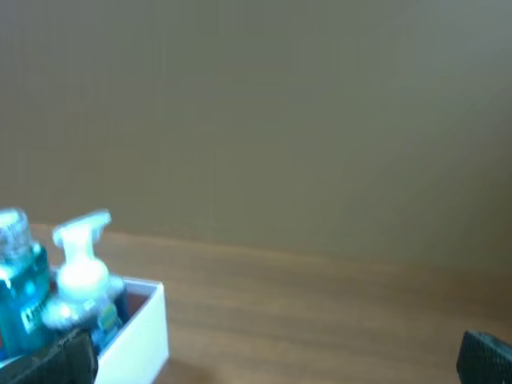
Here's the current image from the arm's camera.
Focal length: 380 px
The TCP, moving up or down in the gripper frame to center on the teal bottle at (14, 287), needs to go 12.0 cm down.
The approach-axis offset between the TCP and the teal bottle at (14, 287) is 18.6 cm.
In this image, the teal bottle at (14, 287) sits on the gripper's left.
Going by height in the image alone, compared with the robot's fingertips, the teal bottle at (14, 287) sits higher.
